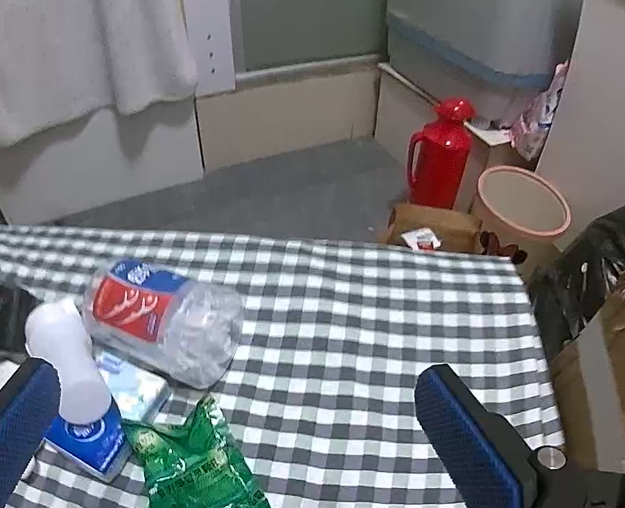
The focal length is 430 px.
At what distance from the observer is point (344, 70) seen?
1217mm

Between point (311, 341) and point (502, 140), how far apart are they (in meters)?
0.880

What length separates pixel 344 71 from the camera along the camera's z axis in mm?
1217

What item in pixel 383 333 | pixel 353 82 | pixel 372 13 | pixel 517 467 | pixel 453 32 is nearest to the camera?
pixel 517 467

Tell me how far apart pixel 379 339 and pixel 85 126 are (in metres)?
0.976

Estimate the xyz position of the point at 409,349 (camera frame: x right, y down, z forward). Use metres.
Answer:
(0.066, 0.064, 0.279)

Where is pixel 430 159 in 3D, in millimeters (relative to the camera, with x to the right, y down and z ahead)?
(274, -211, 938)

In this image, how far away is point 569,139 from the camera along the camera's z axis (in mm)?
820

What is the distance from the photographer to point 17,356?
0.830 ft

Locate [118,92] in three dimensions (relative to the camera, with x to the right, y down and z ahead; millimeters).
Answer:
(-452, -388, 895)

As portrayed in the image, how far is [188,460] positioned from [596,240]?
0.796 metres

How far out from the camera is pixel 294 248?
1.073ft

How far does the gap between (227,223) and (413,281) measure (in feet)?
2.821

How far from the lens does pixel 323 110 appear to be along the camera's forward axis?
1286mm

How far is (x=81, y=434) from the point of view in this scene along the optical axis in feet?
0.668

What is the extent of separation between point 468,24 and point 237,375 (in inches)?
36.27

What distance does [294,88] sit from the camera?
118.8 cm

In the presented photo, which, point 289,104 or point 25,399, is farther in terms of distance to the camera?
point 289,104

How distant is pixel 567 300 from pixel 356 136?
91.6 cm

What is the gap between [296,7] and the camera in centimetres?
103.0

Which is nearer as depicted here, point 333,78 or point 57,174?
point 57,174

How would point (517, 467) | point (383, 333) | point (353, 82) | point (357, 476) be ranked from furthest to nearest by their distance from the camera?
point (353, 82)
point (383, 333)
point (357, 476)
point (517, 467)
